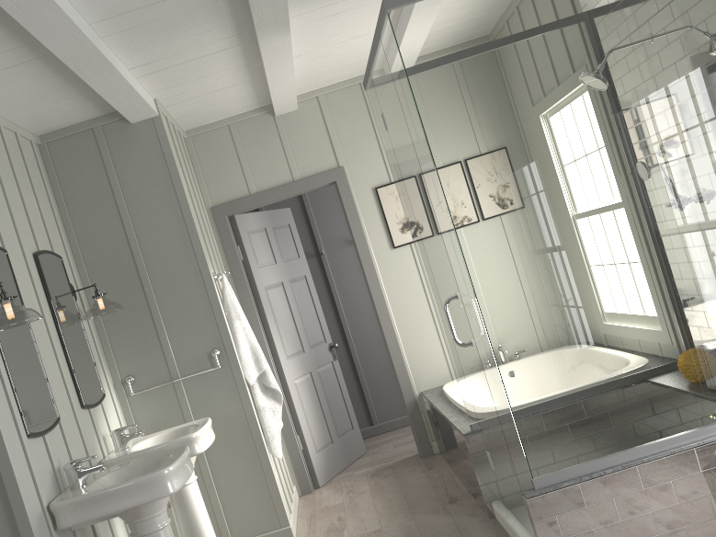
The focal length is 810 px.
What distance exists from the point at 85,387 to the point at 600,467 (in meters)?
2.59

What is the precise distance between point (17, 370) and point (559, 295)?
88.0 inches

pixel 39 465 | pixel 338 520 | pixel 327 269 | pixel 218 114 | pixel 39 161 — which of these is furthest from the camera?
pixel 327 269

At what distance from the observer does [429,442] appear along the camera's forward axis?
5.89m

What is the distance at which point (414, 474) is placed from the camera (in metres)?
5.51

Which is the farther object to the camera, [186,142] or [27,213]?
[186,142]

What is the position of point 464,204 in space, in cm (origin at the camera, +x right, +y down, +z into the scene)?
(39, -24, 306)

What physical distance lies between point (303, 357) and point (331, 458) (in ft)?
2.62

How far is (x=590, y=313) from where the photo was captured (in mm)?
3077

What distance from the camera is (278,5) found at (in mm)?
3708

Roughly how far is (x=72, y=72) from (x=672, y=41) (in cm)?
268

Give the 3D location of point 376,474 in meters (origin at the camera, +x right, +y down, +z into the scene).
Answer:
(0.13, 1.49, 5.82)

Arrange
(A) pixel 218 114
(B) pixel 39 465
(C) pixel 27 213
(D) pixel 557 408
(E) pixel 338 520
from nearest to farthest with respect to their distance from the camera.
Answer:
1. (D) pixel 557 408
2. (B) pixel 39 465
3. (C) pixel 27 213
4. (E) pixel 338 520
5. (A) pixel 218 114

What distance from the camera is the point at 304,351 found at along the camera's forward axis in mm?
6234

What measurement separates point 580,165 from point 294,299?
11.6 feet

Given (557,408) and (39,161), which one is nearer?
(557,408)

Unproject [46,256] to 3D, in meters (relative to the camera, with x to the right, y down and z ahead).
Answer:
(-1.66, -0.07, 4.23)

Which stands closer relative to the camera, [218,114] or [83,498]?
[83,498]

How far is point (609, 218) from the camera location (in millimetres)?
3088

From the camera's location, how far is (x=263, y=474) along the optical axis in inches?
190

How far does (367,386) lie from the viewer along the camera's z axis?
23.7 ft

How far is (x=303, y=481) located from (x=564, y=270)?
3.37m

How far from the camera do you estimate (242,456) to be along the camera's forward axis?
483cm
